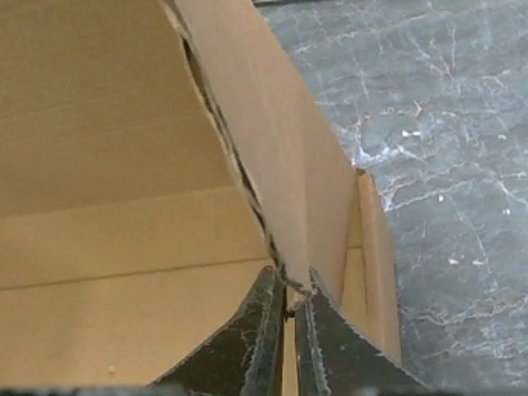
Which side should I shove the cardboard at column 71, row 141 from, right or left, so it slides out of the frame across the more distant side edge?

Left

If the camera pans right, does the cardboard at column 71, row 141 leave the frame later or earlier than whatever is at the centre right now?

Earlier

